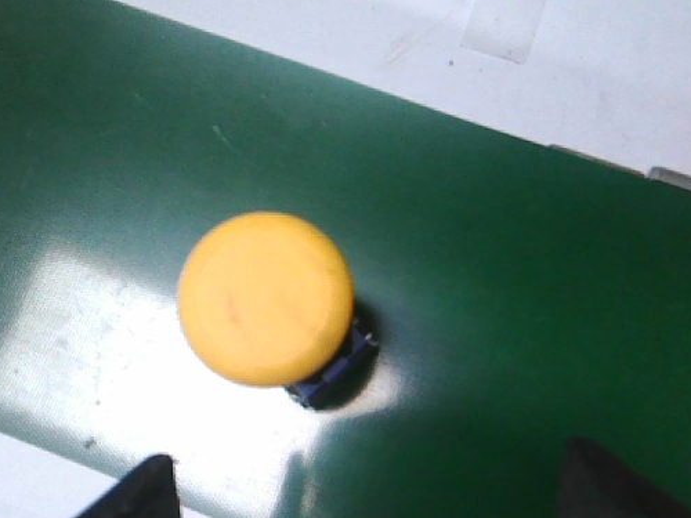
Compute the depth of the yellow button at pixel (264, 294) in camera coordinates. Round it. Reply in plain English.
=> The distance from the camera to the yellow button at pixel (264, 294) is 6 in.
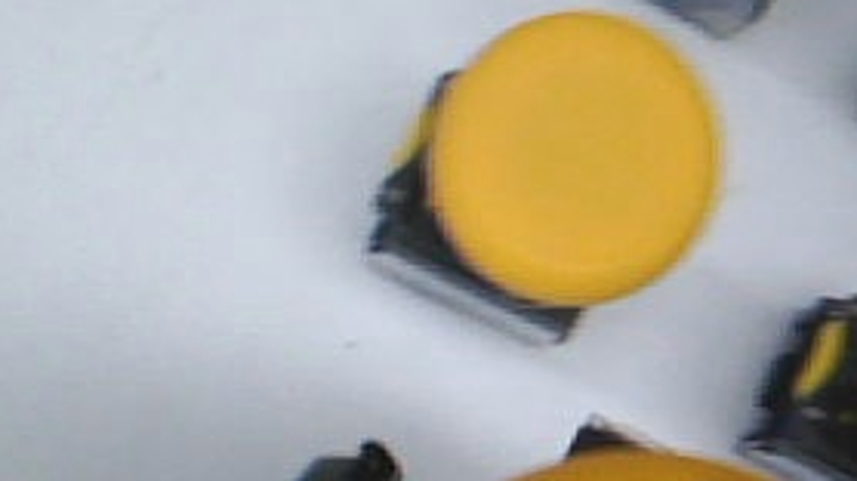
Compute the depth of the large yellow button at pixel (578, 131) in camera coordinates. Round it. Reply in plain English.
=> The distance from the camera to the large yellow button at pixel (578, 131) is 8 in.
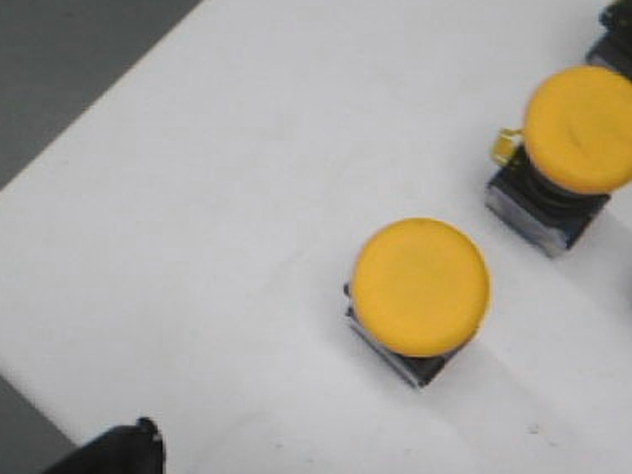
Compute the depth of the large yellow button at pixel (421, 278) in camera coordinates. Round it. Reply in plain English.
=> The distance from the camera to the large yellow button at pixel (421, 278) is 9 in.
